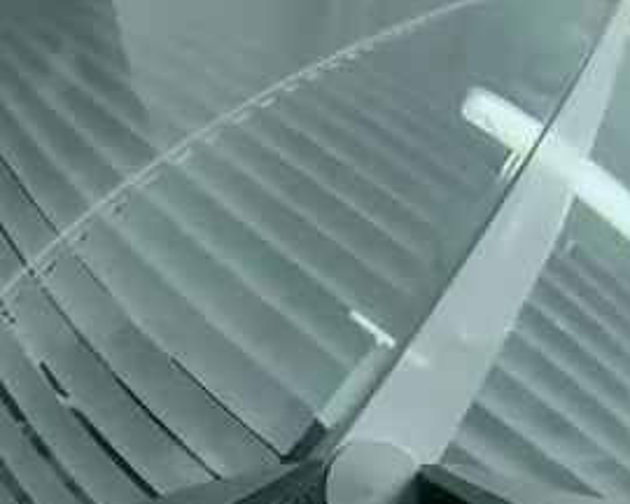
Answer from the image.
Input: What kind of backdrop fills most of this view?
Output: Most of the view is filled with grey-green parallel bands that look like the slats of a blind.
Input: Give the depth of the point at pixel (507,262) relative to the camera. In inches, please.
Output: 5.2
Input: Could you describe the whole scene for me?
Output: Rows of slat-like bands run diagonally across a view with a grey-green tint. A long pale bar rises from a rounded end at the bottom towards the upper right, and a bright white rod-like shape crosses it. A thin curved line with small dashes along it sweeps over the bands on the left.
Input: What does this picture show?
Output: It shows a tinted close view of slanted, slat-like bands with a pale tapering bar and a bright white rod-like shape in front of them.
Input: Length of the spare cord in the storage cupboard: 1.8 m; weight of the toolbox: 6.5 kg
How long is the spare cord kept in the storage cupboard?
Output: The spare cord is 1.8 m long.
